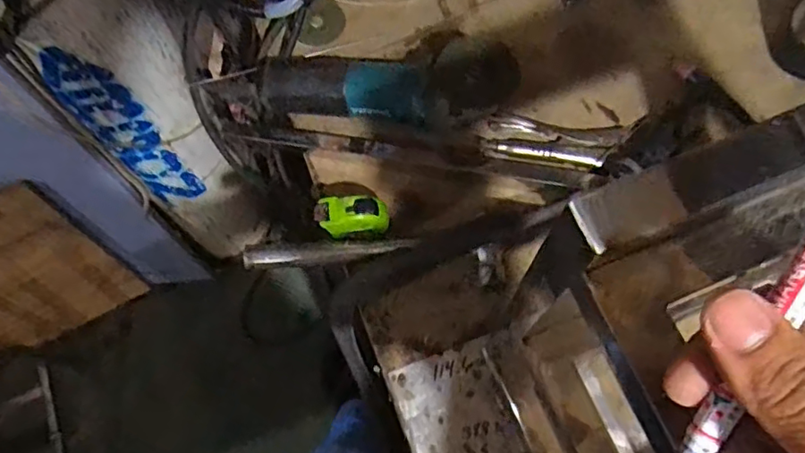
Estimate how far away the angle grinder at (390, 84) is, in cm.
65.2
